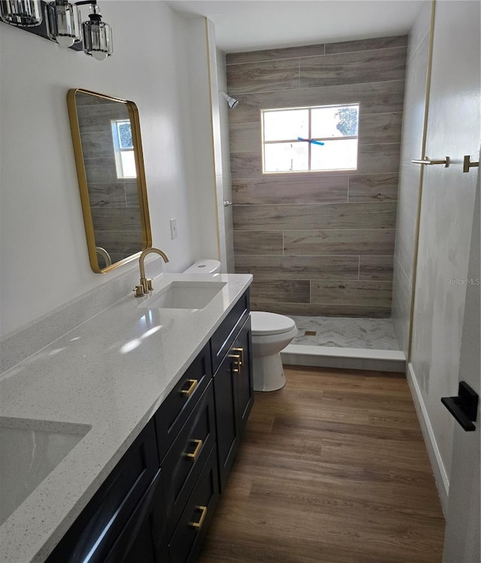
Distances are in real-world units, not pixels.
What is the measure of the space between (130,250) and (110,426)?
3.99 ft

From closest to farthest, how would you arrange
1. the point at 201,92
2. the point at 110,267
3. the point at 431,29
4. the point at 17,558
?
the point at 17,558
the point at 110,267
the point at 431,29
the point at 201,92

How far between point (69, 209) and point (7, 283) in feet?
1.38

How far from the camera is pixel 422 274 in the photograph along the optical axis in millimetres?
2516

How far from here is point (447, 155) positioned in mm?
1982

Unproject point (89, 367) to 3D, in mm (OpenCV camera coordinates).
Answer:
(-476, 272, 1347)

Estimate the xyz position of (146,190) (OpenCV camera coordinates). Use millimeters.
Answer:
(-498, -480, 2264)

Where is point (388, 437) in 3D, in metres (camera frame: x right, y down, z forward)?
(0.82, 0.86, 2.36)

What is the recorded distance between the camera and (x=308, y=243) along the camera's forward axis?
3969 mm

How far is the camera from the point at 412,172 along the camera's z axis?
2.94m

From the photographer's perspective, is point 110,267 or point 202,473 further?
point 110,267

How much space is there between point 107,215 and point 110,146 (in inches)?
12.2

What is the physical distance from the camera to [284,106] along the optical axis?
3.70 m

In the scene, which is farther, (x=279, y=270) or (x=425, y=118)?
(x=279, y=270)

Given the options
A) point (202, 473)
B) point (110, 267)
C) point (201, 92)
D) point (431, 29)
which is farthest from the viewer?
point (201, 92)

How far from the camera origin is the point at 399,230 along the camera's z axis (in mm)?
3535

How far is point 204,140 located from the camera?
3.01 m

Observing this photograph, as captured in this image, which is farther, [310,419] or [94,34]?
[310,419]

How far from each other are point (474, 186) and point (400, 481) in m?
1.39

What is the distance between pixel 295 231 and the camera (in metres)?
3.96

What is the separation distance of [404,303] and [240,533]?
1970mm

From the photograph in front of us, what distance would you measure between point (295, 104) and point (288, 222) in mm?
1013

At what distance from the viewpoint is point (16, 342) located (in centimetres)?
137
